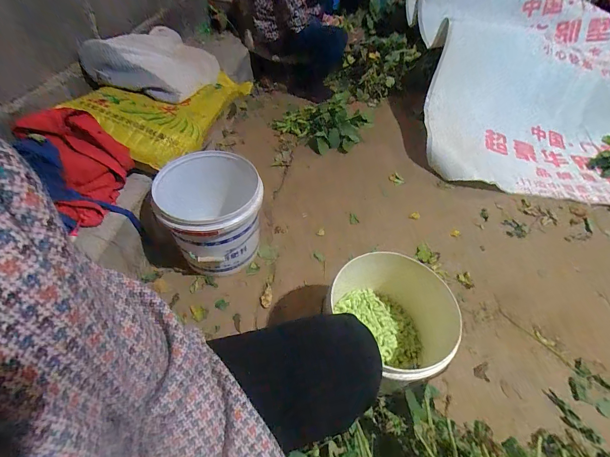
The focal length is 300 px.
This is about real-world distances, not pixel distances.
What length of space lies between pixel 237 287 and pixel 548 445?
0.764 metres

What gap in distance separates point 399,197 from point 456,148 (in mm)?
349

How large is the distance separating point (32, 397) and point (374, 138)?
4.187ft

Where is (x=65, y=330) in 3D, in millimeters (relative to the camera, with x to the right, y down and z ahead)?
(-125, 53, 159)

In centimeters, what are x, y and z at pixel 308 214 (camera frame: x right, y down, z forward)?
(1.0, -4.5, 100.0)

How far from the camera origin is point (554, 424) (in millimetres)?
645

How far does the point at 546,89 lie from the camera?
1337 millimetres

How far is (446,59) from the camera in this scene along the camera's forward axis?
1.305 m

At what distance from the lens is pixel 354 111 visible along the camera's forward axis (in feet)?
4.541

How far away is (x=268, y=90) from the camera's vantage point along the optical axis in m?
1.409

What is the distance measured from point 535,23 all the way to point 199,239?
1.918 m

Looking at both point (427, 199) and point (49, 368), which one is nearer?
point (49, 368)

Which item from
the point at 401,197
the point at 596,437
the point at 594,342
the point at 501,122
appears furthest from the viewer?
the point at 501,122

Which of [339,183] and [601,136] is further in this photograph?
[601,136]

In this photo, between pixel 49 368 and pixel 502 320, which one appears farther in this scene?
pixel 502 320

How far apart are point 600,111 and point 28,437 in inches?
77.45

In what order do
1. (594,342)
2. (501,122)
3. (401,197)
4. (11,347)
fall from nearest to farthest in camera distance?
(11,347)
(594,342)
(401,197)
(501,122)

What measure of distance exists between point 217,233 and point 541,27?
74.35 inches

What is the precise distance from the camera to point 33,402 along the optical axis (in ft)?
0.463

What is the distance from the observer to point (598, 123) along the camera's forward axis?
1.342m

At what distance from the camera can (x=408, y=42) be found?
1.574m

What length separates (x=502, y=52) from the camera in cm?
133.4

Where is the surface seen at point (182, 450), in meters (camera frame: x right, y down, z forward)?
(-0.114, 0.207, 0.282)
